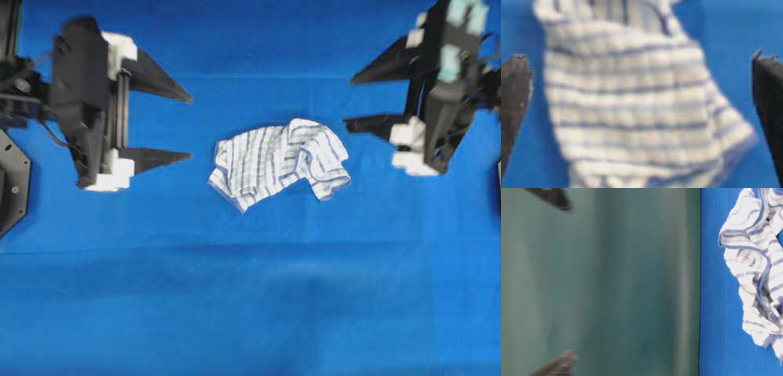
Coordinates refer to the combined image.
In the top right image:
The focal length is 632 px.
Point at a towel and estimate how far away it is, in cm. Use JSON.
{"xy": [628, 73], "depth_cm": 42.3}
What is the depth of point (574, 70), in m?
0.432
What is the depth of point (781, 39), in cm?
44.5
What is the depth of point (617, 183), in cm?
39.6
